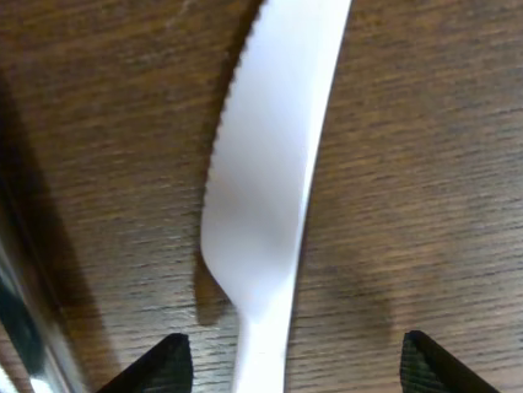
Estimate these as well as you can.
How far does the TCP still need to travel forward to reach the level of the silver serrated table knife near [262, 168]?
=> Still 1.1 centimeters.
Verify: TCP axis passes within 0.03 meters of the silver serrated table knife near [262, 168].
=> no
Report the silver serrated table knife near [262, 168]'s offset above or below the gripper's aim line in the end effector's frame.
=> Move the gripper 4.2 centimeters up.
